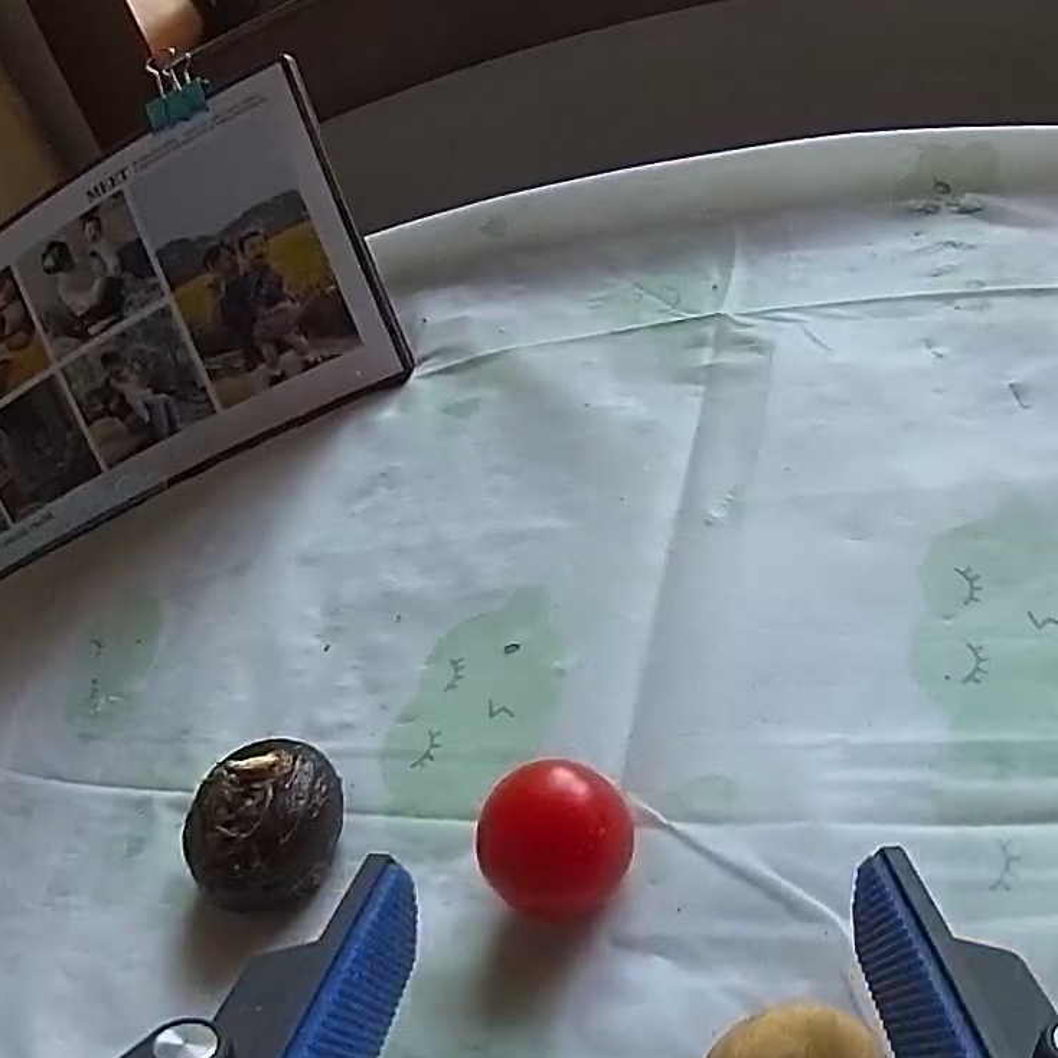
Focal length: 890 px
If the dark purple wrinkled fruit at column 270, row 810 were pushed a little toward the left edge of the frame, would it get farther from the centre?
Yes.
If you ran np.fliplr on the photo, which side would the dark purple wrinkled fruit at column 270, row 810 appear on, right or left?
Right.
